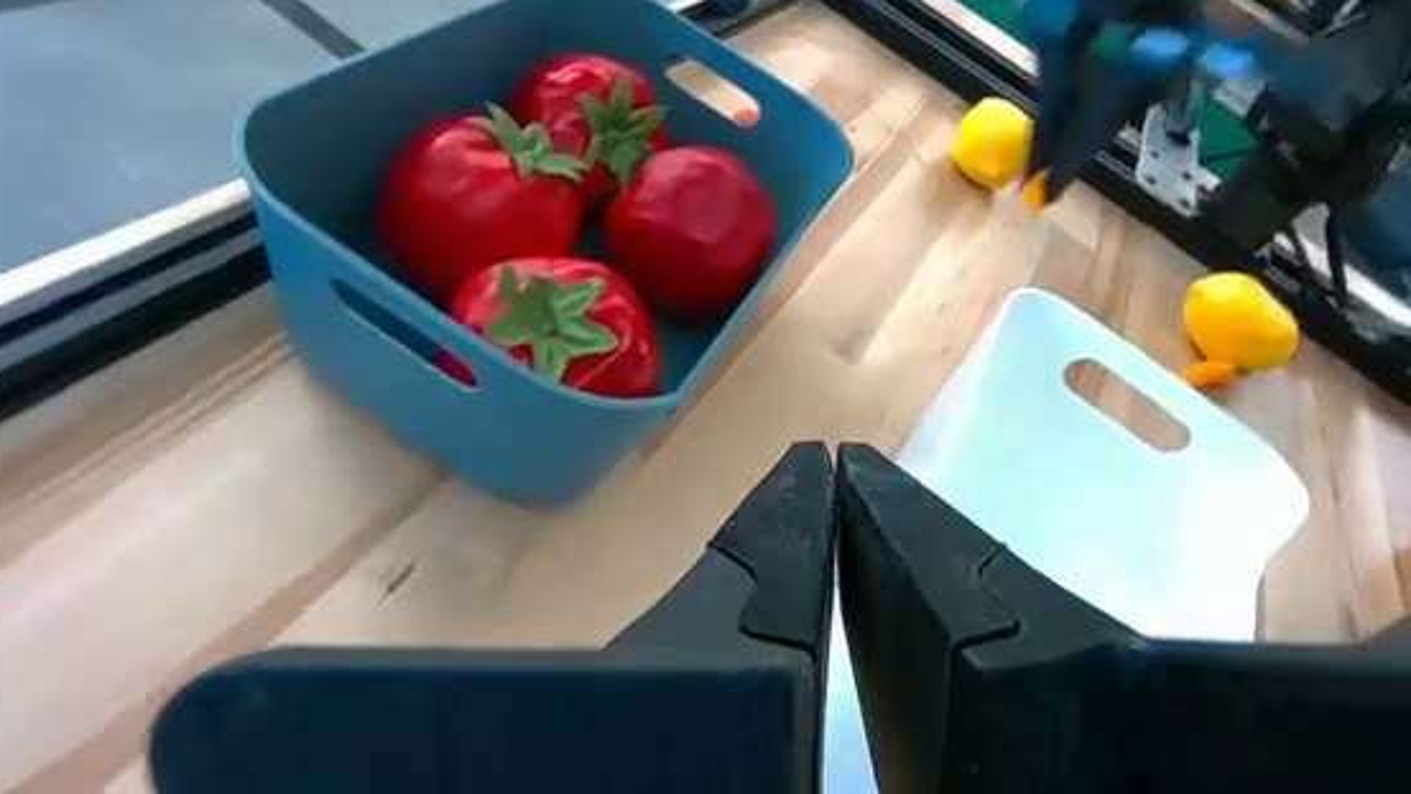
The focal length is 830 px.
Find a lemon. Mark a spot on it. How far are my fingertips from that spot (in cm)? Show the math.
Where the fingertips would meet: pixel (840, 486), depth ~ 11.0 cm
Lemon: pixel (993, 128), depth ~ 52.4 cm
Forward = object depth - fingertip depth = 52.4 - 11.0 = 41.4 cm
Right of the fingertips ~ 13.6 cm
Down from the fingertips ~ -15.4 cm
Distance = sqrt(forward**2 + right**2 + down**2) = sqrt(41.4**2 + 13.6**2 + (-15.4)**2) = 46.2 cm
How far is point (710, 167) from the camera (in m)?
0.315
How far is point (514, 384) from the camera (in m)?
0.209
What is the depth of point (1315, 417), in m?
0.532
